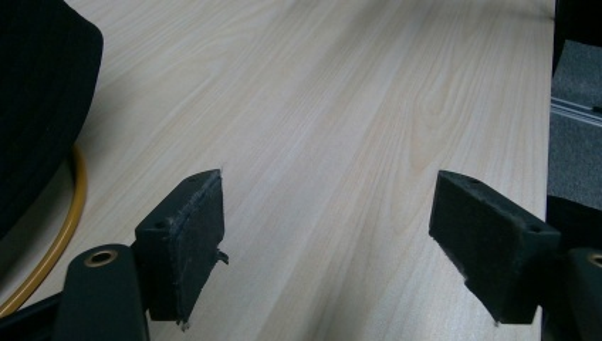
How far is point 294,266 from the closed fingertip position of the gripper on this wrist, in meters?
0.054

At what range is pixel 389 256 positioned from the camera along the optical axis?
152 millimetres

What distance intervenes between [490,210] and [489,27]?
267 millimetres

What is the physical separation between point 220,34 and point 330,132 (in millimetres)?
141

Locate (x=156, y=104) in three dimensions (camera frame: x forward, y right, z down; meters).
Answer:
(0.212, -0.100, -0.046)

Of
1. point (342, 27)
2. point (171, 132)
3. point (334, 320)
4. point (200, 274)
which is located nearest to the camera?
point (200, 274)

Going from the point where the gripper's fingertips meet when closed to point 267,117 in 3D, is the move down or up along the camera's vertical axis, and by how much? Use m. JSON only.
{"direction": "up", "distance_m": 0.043}

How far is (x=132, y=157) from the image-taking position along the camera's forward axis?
186 mm

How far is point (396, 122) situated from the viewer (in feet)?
0.669

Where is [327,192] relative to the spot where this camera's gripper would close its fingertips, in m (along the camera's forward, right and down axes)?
(0.059, 0.005, 0.005)

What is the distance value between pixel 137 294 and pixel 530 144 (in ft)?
0.745

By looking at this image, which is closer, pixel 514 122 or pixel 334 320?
pixel 334 320

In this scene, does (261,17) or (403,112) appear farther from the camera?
(261,17)

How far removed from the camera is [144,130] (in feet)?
0.652

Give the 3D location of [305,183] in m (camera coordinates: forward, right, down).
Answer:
(0.176, 0.003, 0.008)

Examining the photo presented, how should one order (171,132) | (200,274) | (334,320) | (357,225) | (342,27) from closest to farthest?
(200,274)
(334,320)
(357,225)
(171,132)
(342,27)

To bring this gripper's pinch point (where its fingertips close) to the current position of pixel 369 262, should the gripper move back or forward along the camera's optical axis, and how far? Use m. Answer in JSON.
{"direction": "forward", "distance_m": 0.037}

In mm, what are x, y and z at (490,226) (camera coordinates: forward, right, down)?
(76, 47, 14)

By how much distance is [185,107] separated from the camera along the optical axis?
0.211m

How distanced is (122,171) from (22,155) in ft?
0.178

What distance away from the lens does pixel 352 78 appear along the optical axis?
229 mm

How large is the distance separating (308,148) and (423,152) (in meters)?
0.071

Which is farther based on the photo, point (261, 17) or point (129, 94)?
point (261, 17)

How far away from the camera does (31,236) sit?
0.156 meters

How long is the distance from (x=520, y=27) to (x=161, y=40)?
0.313 meters

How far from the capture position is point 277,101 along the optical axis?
214 mm

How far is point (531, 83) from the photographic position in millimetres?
228
